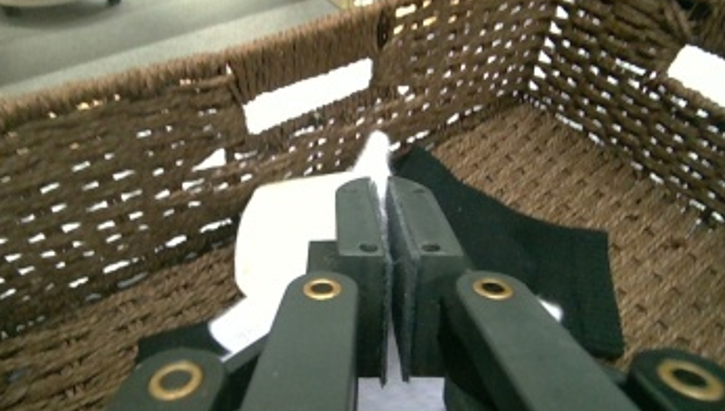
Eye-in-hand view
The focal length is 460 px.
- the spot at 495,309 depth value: 0.068 m.
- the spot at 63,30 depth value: 1.503 m.
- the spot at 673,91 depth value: 0.270 m.
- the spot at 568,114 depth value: 0.330 m.
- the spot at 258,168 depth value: 0.235 m.
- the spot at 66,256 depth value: 0.203 m.
